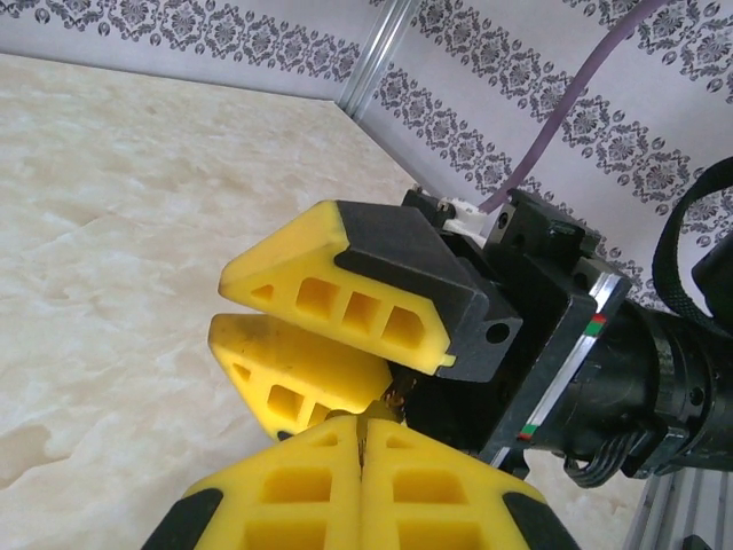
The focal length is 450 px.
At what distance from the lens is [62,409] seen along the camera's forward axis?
247 millimetres

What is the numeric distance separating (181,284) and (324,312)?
268 millimetres

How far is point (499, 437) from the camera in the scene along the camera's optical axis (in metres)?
0.121

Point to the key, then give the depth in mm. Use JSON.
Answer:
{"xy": [396, 399], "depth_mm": 133}

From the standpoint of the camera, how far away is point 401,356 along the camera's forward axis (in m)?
0.113

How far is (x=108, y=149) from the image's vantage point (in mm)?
423

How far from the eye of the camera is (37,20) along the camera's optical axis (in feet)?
1.509

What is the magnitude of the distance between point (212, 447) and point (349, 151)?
1.679 ft

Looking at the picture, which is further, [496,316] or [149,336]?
[149,336]

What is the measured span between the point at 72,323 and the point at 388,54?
2.242 ft

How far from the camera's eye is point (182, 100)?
55.7cm

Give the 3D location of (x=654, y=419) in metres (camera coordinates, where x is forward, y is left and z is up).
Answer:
(0.138, -0.091, -0.044)

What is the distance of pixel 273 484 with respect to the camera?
0.071 meters

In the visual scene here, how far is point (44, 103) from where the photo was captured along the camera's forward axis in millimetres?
426

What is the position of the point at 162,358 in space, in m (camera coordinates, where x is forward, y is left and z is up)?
(0.298, 0.131, -0.053)

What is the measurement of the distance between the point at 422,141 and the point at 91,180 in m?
0.536

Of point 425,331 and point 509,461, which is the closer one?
point 425,331

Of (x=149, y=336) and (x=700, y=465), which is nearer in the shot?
(x=700, y=465)
